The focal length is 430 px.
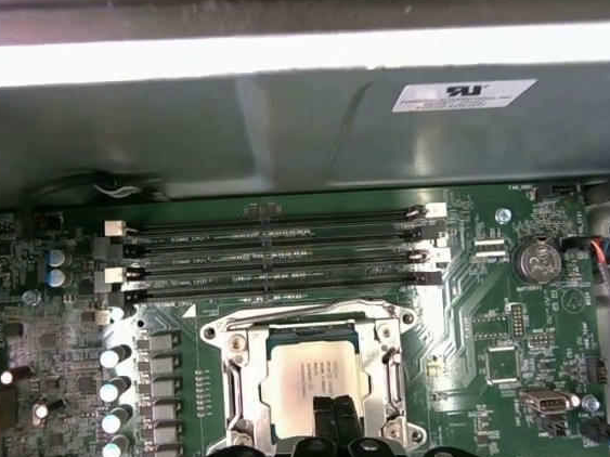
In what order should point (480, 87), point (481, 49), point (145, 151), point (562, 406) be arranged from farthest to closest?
point (562, 406) > point (145, 151) > point (480, 87) > point (481, 49)

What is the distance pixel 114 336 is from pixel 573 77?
19.8 cm

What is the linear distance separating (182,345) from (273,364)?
0.044 meters

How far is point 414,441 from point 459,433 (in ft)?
0.074

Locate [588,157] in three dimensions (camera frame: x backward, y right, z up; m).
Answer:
(-0.183, 0.121, 0.030)

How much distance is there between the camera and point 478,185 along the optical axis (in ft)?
0.701

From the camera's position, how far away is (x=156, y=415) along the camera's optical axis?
0.187m

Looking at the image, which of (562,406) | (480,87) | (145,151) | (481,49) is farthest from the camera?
(562,406)

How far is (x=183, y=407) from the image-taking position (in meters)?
0.195

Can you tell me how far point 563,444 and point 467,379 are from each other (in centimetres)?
5.8

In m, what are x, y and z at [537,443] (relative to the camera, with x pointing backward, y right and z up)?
(-0.203, 0.113, -0.104)

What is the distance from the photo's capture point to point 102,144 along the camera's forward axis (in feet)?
0.443

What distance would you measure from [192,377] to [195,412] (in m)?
0.016

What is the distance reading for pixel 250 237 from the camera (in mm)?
203

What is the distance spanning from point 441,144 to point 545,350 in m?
0.129

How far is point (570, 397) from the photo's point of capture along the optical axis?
194mm

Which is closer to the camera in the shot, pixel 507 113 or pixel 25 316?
pixel 507 113

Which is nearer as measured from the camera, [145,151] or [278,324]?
[145,151]

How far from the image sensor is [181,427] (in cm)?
19.4

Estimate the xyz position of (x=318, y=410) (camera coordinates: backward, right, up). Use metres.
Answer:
(-0.139, 0.004, -0.060)

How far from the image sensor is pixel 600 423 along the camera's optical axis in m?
0.199

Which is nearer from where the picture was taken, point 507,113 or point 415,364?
point 507,113

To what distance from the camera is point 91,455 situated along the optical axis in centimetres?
19.1
